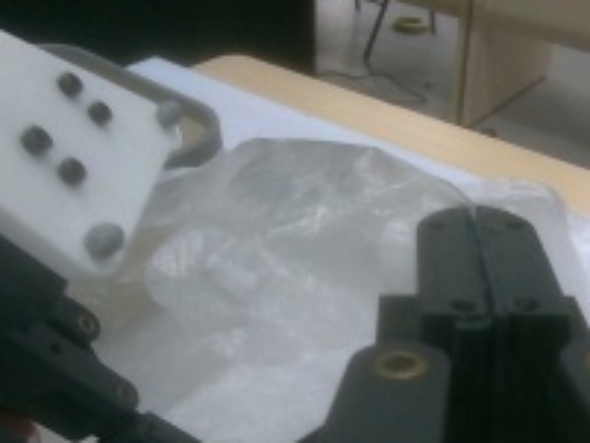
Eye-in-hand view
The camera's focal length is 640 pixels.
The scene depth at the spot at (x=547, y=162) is 20 inches.
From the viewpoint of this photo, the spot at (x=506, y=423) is 3 inches away.
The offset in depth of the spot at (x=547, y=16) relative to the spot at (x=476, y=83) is -11 inches.
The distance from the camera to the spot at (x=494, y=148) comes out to 21 inches.
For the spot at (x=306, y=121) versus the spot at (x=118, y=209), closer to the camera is the spot at (x=118, y=209).
